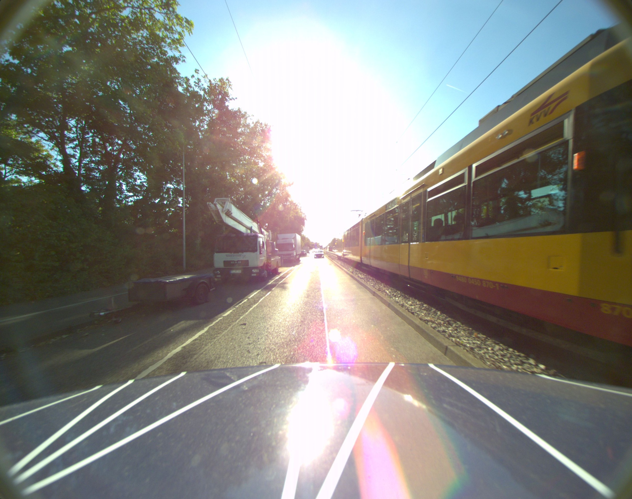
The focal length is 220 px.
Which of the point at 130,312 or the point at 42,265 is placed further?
the point at 42,265

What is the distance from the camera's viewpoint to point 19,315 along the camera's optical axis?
563 cm

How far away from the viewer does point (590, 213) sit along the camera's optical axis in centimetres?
216

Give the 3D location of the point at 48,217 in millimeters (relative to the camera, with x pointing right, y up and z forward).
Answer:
(-9317, 1188, 7682)

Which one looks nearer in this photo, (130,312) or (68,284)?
(130,312)

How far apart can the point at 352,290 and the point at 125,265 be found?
11.1m

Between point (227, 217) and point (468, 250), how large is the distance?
8.12m

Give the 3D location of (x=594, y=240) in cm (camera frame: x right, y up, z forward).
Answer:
(265, 11, 212)

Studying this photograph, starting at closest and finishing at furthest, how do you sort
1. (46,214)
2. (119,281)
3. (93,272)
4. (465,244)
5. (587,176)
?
(587,176) → (465,244) → (46,214) → (93,272) → (119,281)

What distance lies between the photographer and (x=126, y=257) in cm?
1036

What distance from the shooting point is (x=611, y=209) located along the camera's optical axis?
203 cm

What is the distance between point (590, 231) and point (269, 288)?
9.12 m

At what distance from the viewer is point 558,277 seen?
2.44 metres

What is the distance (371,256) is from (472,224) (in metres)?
7.25

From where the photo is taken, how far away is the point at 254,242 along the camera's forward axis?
11412mm

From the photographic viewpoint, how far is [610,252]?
2027 mm

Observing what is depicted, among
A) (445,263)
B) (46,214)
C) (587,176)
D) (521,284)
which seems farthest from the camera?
(46,214)

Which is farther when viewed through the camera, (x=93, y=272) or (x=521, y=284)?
(x=93, y=272)

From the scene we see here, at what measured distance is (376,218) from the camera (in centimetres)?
1041

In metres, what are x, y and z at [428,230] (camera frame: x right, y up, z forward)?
(2.78, 0.53, 5.53)

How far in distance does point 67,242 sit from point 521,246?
41.1 ft

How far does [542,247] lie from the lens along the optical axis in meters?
2.66

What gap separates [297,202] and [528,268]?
48.4m
